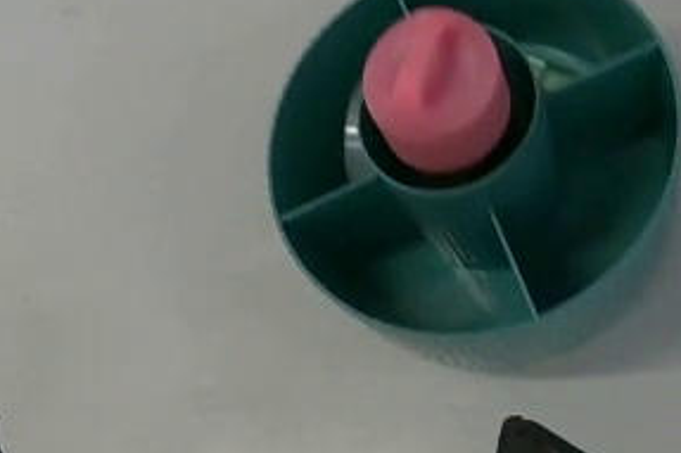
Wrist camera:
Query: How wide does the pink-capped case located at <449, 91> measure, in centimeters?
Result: 4.3 cm.
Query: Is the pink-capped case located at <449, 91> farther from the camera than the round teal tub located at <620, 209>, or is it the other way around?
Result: The round teal tub.
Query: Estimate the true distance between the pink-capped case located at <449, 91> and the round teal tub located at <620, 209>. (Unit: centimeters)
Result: 13.7 cm.
